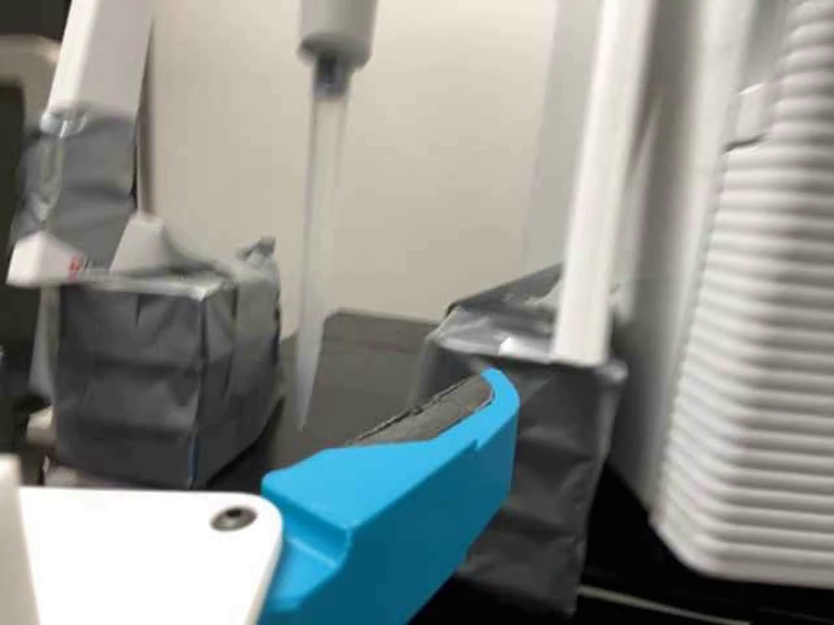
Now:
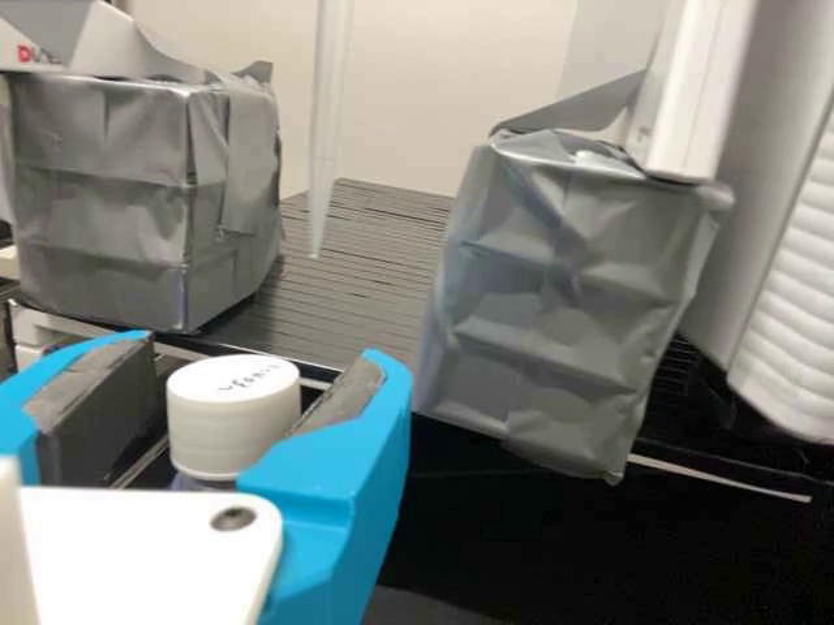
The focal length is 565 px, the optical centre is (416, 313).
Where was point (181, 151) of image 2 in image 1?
[196, 338]
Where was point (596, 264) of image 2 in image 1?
[528, 427]
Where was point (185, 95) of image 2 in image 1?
[201, 298]
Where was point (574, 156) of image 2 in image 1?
[500, 344]
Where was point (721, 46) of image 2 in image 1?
[596, 270]
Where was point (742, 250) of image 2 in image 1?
[650, 407]
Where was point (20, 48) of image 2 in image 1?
[72, 261]
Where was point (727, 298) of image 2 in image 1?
[645, 446]
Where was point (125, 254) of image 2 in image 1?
[147, 422]
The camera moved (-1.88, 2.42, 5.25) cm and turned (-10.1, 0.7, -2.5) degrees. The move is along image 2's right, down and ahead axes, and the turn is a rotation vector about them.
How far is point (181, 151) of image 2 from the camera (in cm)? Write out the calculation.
In image 1: (196, 338)
Lens distortion: small
With the camera's turn undone = (196, 338) rotated by (10.1, -0.7, 2.5) degrees = (187, 228)
Shift in y = 228 − 151 = 77 px
Pixels from centre = 228 − 313 = -85 px
Depth = (focal length × move down − pixels from centre × move ahead) / shift = (565 × 2.42 − (-85) × 5.25) / 77 = (1367.3 − (-446.25)) / 77 = 1813.55 / 77 = 23.6 cm
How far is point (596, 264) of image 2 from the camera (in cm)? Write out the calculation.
In image 1: (528, 427)
Lens distortion: small
With the camera's turn undone = (528, 427) rotated by (10.1, -0.7, 2.5) degrees = (516, 330)
Shift in x = 516 − 596 = -80 px
Pixels from centre = 516 − 416 = 100 px
Depth = (focal length × move right − pixels from centre × move ahead) / shift = (565 × (-1.88) − 100 × 5.25) / (-80) = (-1062.2 − 525) / (-80) = -1587.2 / (-80) = 19.8 cm
